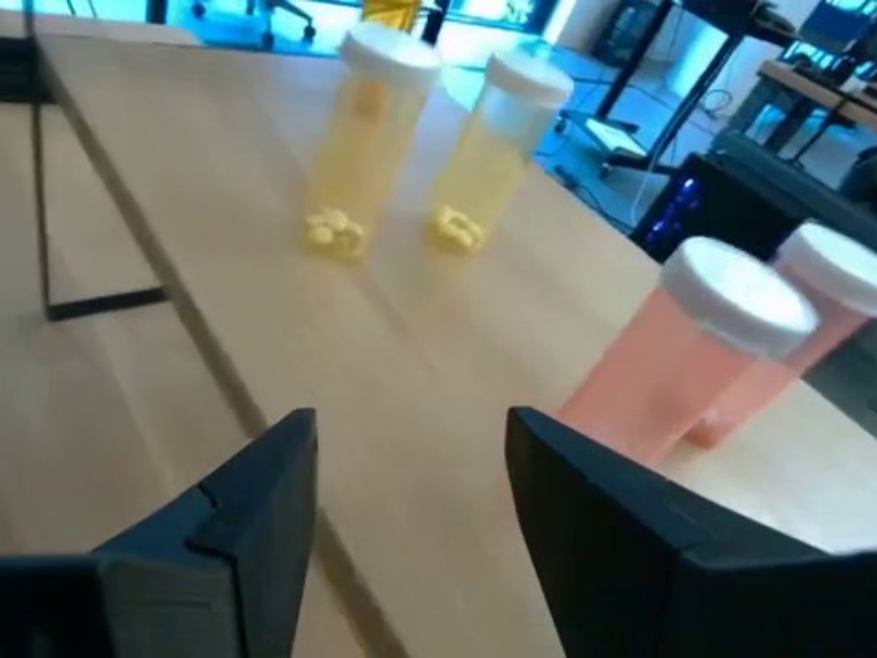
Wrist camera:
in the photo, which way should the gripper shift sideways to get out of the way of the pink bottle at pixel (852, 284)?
Left.
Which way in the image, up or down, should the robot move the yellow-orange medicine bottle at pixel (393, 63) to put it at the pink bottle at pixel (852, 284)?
Down.
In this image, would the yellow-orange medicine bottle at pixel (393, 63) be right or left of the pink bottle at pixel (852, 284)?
Left.
